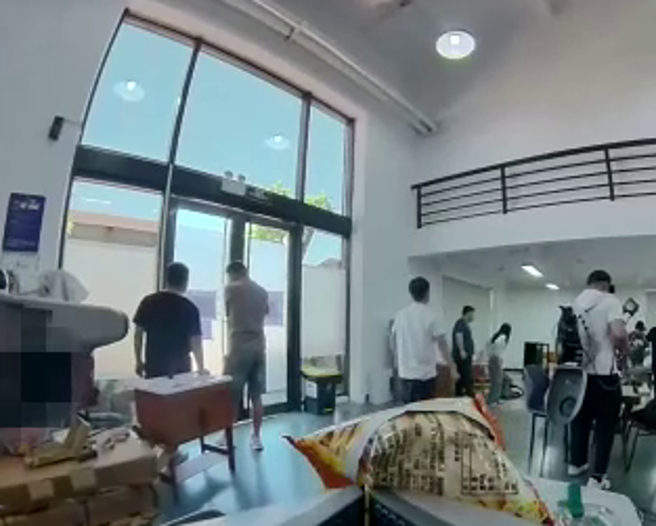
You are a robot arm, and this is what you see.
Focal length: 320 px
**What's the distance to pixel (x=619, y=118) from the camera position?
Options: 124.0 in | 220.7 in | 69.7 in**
124.0 in

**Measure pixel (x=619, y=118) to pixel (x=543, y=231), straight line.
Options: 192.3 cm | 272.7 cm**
192.3 cm

